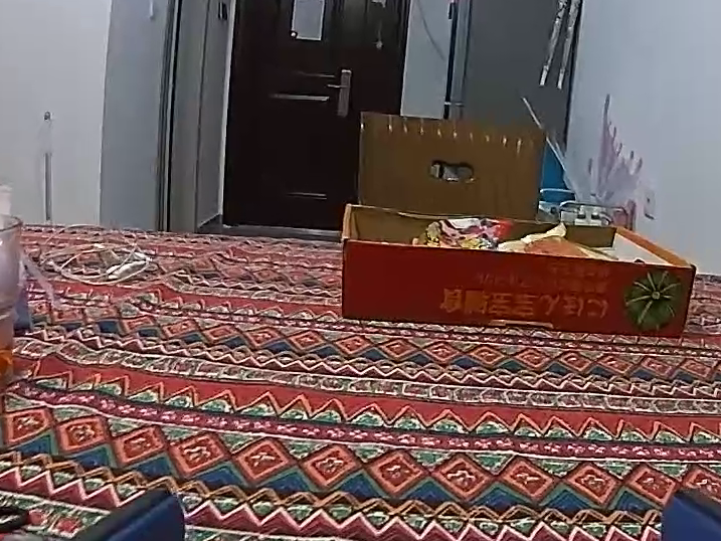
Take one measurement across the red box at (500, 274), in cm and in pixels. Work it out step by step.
Physical size ≈ 32.2 cm
Opposite edges: (343, 260), (691, 291)
Size in the image = √((691 − 343)² + (291 − 260)²) = 349 px
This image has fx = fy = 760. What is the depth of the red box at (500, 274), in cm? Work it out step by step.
Distance from the camera = focal length × physical size / size in the image = 760 × 32.2 / 349 = 70.1 cm
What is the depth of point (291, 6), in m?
4.747
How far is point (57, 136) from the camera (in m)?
2.785
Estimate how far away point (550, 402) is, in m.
0.511
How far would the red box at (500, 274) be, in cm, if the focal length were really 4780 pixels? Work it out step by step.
Distance from the camera = focal length × physical size / size in the image = 4780 × 32.2 / 349 = 441.0 cm
